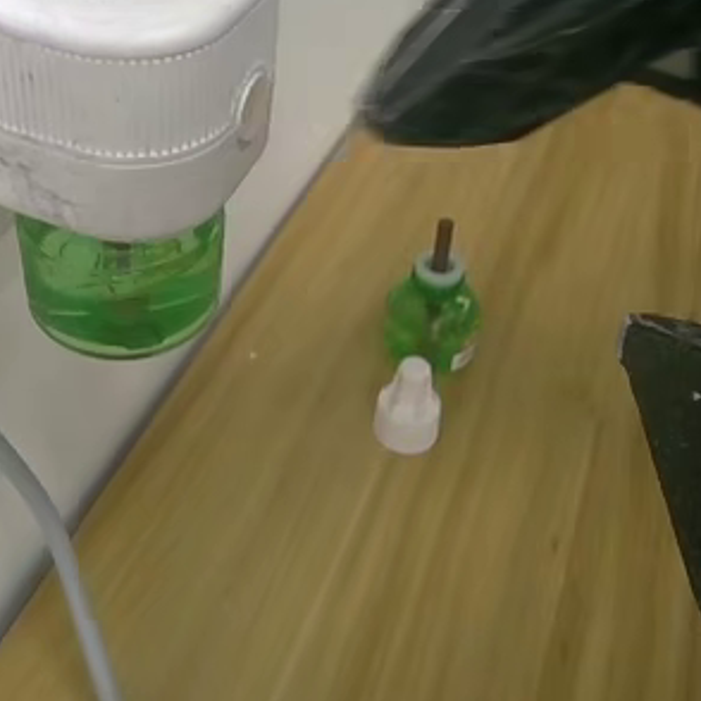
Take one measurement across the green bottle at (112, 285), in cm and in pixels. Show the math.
True span ≈ 4.2 cm
Edge pixels: (27, 289), (220, 282)
Span in the image = sqrt((220 - 27)^2 + (289 - 282)^2) = 193 px
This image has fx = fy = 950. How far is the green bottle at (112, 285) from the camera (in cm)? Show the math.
Depth = focal length * true span / span in the image = 950 * 4.2 / 193 = 20.7 cm
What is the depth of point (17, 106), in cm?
16.0
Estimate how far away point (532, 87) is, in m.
0.168
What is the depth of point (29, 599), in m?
0.355
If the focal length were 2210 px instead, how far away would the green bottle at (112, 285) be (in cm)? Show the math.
Depth = focal length * true span / span in the image = 2210 * 4.2 / 193 = 48.1 cm
